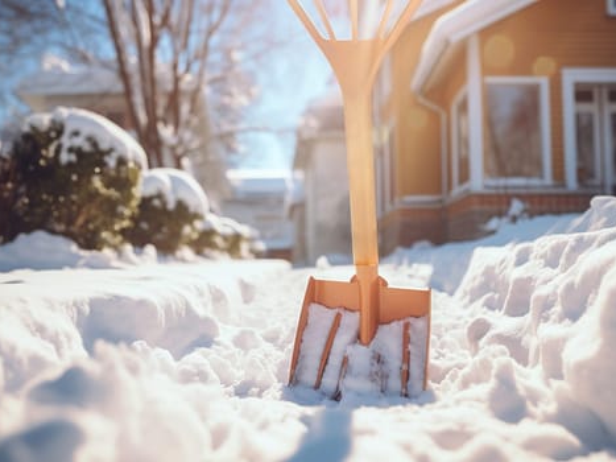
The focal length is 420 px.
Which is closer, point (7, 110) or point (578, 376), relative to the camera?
point (578, 376)

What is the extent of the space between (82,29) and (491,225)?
9595mm

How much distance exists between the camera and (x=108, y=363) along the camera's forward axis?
3.39ft

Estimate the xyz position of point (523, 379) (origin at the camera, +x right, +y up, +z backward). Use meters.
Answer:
(0.72, -0.50, -1.41)

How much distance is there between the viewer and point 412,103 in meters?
8.92

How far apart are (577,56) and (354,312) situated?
684 centimetres

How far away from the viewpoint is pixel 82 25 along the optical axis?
9.52m

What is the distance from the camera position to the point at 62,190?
411 cm

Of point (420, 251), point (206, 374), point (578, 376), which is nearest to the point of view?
point (578, 376)

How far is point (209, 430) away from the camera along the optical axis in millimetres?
1131

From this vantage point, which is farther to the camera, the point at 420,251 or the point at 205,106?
the point at 205,106

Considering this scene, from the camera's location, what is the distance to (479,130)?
626 centimetres

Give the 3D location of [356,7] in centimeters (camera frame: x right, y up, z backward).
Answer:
(22, 101, -192)

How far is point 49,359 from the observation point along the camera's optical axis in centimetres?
127

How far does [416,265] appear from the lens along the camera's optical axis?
548cm

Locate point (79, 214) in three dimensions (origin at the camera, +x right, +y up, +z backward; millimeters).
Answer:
(-2281, 165, -4283)

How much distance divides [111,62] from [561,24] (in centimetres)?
1083

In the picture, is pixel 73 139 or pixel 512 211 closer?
pixel 73 139

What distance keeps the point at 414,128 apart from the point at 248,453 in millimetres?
8649

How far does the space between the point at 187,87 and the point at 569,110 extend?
10.6 metres

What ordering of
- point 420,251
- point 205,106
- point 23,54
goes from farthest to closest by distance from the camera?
point 205,106
point 23,54
point 420,251

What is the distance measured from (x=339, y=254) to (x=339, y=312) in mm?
12305

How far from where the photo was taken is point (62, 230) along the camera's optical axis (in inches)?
166
